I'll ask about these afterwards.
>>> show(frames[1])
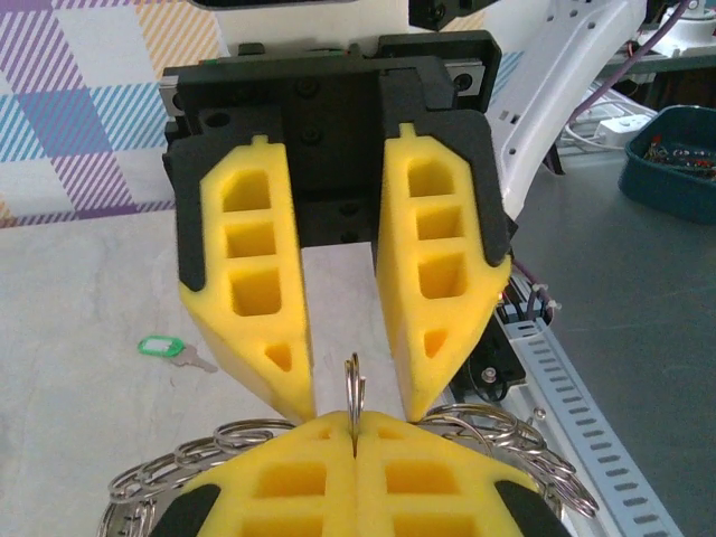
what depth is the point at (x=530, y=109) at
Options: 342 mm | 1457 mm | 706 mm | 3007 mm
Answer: 342 mm
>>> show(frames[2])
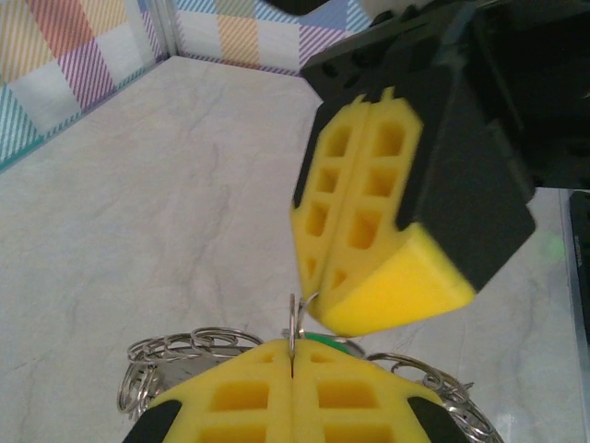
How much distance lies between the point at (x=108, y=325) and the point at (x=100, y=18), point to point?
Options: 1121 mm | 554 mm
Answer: 554 mm
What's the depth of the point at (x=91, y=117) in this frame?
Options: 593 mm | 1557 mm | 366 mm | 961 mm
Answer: 593 mm
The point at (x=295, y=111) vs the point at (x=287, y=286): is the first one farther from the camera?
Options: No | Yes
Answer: Yes
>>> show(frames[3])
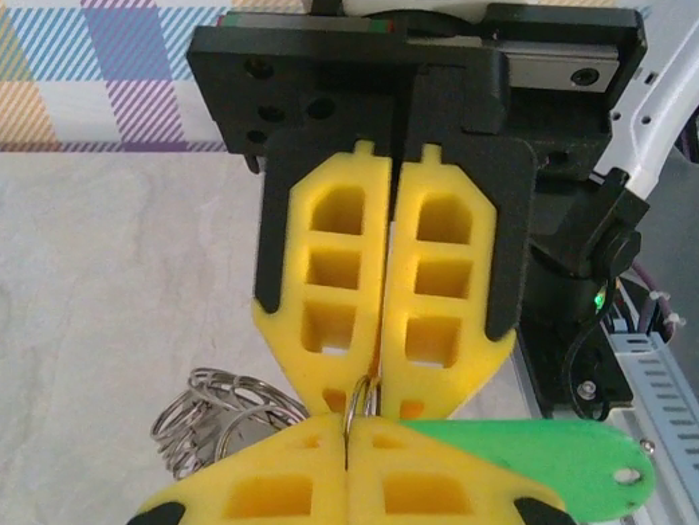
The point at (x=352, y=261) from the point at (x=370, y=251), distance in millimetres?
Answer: 5 mm
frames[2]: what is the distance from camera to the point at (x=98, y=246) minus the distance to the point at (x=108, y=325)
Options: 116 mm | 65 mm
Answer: 65 mm
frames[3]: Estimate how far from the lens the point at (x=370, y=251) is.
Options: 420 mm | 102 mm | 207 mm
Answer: 102 mm
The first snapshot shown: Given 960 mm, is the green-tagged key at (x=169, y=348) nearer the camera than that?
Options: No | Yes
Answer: Yes
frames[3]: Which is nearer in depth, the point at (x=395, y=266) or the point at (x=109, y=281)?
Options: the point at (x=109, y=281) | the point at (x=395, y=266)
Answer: the point at (x=395, y=266)
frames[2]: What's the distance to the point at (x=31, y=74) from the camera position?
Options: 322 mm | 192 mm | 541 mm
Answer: 541 mm
